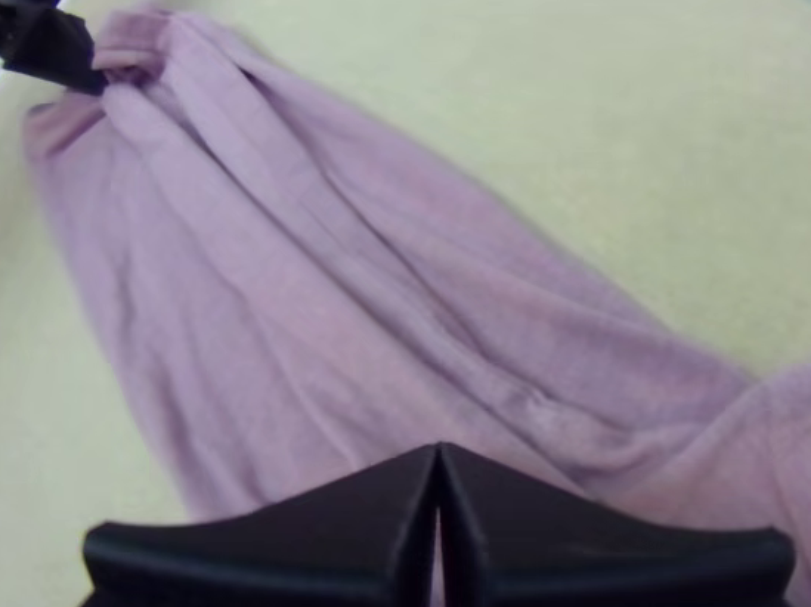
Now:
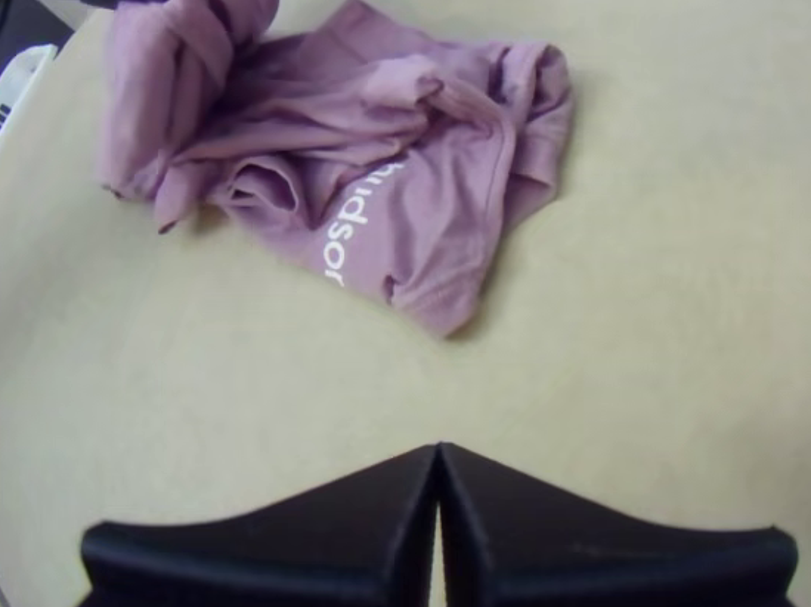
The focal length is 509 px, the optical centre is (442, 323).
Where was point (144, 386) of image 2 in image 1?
[57, 583]
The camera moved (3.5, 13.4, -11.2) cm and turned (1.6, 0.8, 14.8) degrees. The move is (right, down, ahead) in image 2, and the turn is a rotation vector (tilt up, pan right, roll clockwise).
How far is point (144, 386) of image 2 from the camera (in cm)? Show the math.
In image 1: (57, 583)
Lens distortion: too large to triangulate
Depth: about 27.2 cm
